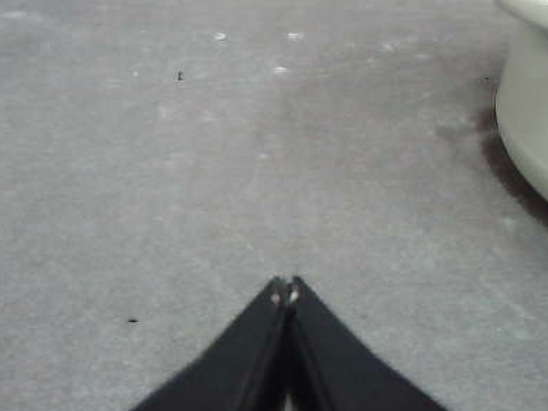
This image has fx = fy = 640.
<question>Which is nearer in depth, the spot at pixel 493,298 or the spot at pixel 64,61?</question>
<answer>spot at pixel 493,298</answer>
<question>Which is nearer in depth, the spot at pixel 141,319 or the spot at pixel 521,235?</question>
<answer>spot at pixel 141,319</answer>
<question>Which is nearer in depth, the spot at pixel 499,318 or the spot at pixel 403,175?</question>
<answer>spot at pixel 499,318</answer>
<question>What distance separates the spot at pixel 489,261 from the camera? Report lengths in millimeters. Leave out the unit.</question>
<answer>315</answer>
